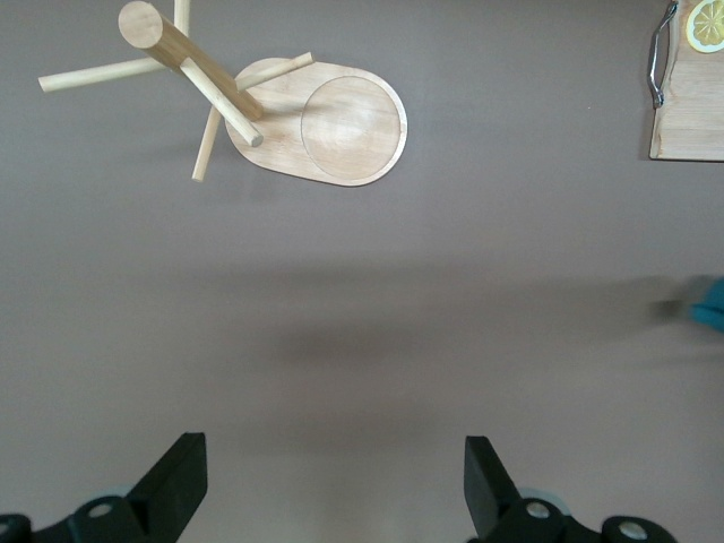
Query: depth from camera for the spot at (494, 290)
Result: 22.8 in
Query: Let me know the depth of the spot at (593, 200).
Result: 22.0 in
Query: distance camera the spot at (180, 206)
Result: 21.4 in
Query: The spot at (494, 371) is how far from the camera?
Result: 23.8 in
